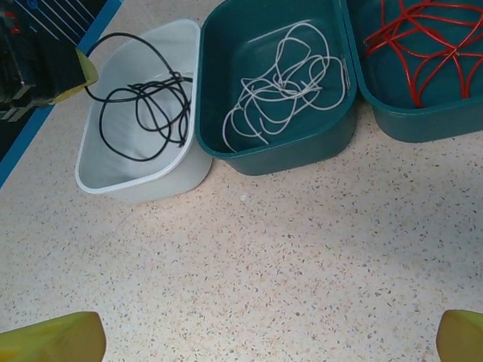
Aiming the end effector at the teal bin seen at (243, 31) requires, in the camera image, a move up.
Measured against the claw, the white bin seen at (104, 172) lies left.
To be level with the white bin seen at (104, 172), the gripper must still advance 12.9 inches.
In the gripper's forward direction, the gap from the tips to the teal bin seen at (243, 31) measures 17.2 inches.
